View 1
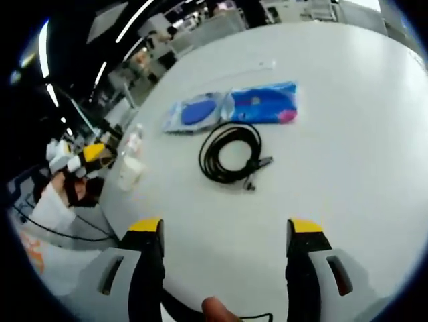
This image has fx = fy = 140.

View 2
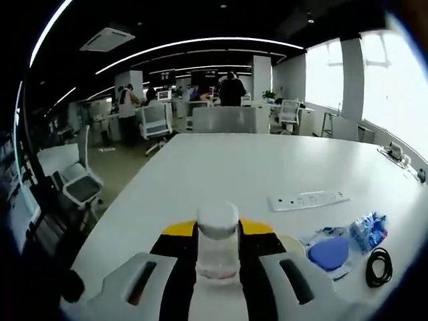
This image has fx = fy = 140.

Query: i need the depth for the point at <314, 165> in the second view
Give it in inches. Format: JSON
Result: {"value_in": 18.8}
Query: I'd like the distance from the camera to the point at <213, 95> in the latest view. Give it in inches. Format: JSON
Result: {"value_in": 115.5}
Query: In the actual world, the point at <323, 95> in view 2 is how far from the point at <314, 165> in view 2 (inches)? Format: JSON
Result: {"value_in": 137.0}
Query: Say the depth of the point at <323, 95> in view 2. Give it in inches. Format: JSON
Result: {"value_in": 100.7}
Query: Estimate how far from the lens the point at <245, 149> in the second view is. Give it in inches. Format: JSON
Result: {"value_in": 24.9}
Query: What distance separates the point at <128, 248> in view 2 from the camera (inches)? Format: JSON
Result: {"value_in": 8.1}
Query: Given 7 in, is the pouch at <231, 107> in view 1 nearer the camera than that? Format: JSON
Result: {"value": false}
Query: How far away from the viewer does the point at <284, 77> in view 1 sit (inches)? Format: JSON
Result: {"value_in": 10.8}
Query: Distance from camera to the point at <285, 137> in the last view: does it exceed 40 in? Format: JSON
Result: {"value": false}
